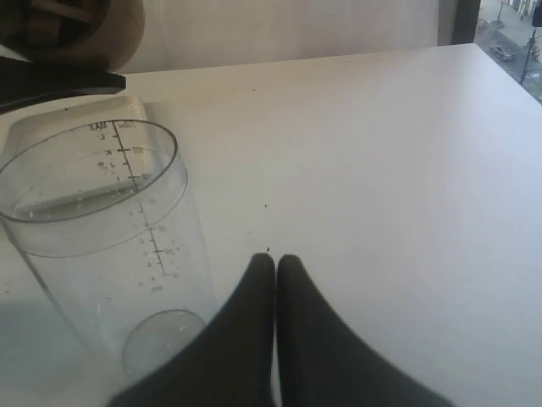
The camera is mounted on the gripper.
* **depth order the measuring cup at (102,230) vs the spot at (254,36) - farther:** the spot at (254,36)
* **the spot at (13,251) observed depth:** 0.390 metres
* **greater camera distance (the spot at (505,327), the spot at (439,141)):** the spot at (439,141)
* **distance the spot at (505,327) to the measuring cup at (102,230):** 0.265 metres
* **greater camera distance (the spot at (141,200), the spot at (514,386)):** the spot at (514,386)
